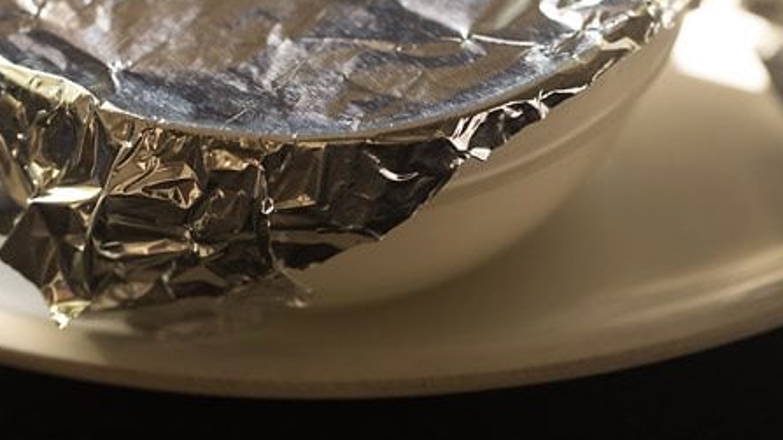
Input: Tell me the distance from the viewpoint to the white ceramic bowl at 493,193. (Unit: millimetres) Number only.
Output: 367
